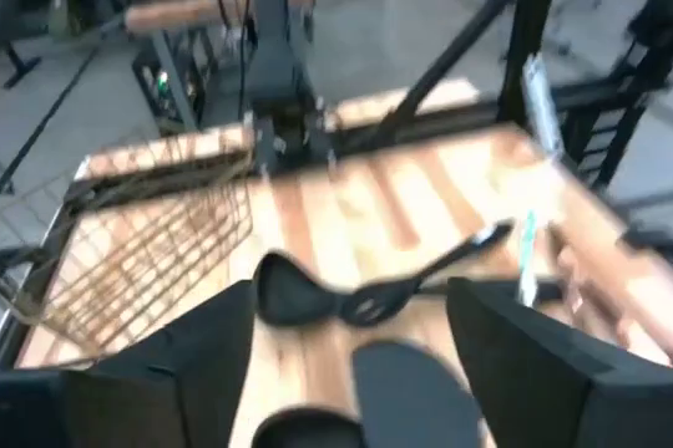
Q: Question for the scene: gripper goes 25 inches ahead in its facing direction — is the black utensil at (377, 300) still beyond it? Answer yes or no.
A: No.
Q: For a straight-on approach to the black utensil at (377, 300), what lateral and vertical repositioning does the gripper need first, in inches? Use signs: + is right and down.
A: 1.9, 6.4
